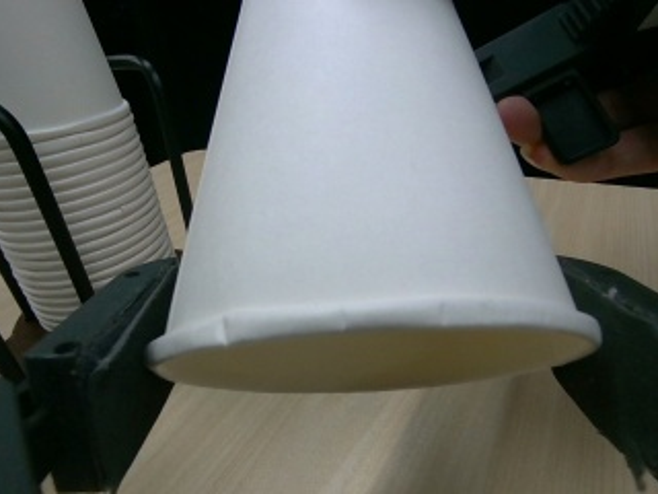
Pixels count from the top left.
Can you tell how far point (642, 429) is from the camera, in cm? Just the number. -> 6.7
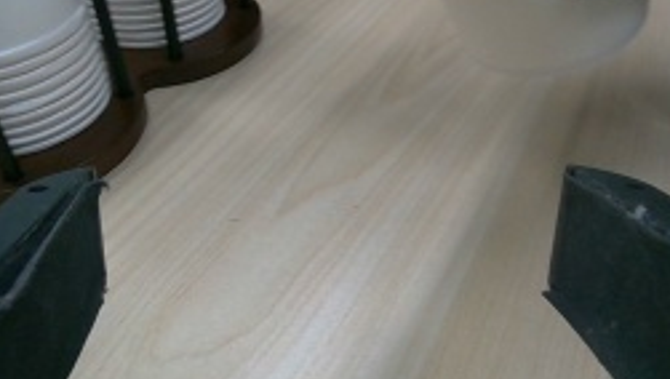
Can you tell how far point (65, 46) is from the camera, in cm? Just the number. -> 21.5
